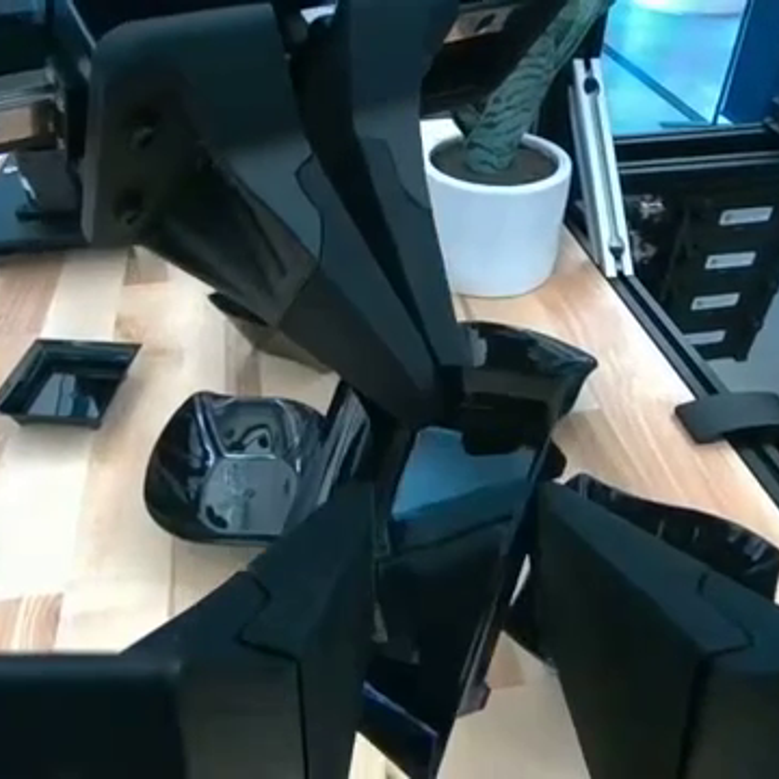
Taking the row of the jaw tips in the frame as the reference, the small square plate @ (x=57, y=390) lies above it.
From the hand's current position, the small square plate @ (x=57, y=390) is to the left.
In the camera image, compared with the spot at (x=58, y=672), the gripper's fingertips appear higher.
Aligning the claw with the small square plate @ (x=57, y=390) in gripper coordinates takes 8 in to the left and 3 in down.
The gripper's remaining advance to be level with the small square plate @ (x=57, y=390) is 10 in.
